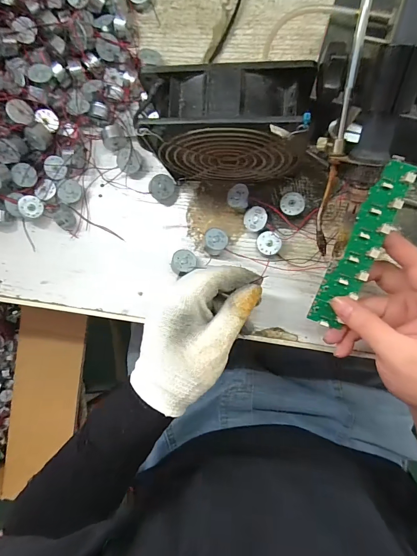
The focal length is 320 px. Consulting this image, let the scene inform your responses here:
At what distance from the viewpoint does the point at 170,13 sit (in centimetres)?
34.3

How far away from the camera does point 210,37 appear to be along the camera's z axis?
0.334m

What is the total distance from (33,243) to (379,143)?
332 millimetres

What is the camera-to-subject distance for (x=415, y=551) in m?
0.294

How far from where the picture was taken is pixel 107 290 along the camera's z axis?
340 millimetres

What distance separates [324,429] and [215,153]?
352 mm

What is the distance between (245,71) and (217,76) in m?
0.019

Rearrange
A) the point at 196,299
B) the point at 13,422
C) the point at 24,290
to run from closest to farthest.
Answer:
the point at 196,299 < the point at 24,290 < the point at 13,422

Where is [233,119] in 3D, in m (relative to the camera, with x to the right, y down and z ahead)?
(0.017, -0.103, 0.210)

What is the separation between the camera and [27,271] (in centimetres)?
34.9

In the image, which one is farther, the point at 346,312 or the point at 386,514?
the point at 386,514

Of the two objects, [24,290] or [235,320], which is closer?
[235,320]

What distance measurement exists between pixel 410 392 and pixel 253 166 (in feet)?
0.709

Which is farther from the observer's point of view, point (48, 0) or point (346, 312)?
point (48, 0)

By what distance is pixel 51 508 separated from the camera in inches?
13.16

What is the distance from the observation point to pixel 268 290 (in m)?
0.321

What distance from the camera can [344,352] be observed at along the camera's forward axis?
0.277 meters

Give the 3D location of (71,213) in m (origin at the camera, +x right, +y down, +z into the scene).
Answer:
(-0.145, -0.068, 0.340)

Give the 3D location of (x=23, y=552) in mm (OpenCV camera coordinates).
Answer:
(-155, 230, 269)

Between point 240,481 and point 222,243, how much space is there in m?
0.247

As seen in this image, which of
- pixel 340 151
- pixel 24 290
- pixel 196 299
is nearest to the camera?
pixel 340 151

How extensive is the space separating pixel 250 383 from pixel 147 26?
43.4 cm

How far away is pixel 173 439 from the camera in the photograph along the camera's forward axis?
42.7cm
